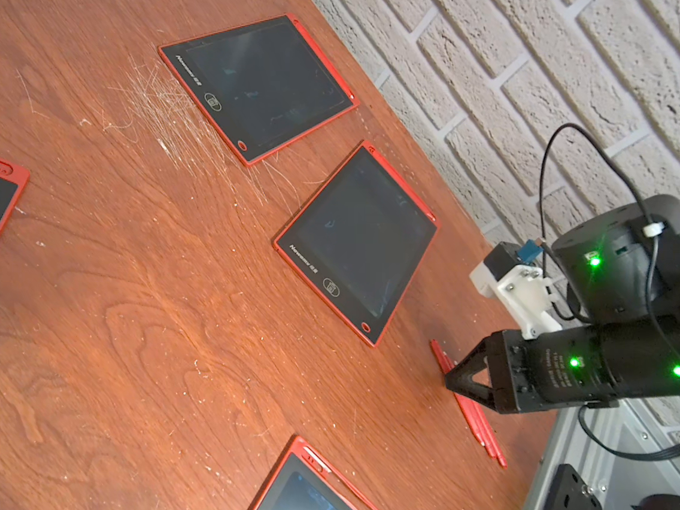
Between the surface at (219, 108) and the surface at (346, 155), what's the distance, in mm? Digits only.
161
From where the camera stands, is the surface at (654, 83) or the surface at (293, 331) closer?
surface at (293, 331)
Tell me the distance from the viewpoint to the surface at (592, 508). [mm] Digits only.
479
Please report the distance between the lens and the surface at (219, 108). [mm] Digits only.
422
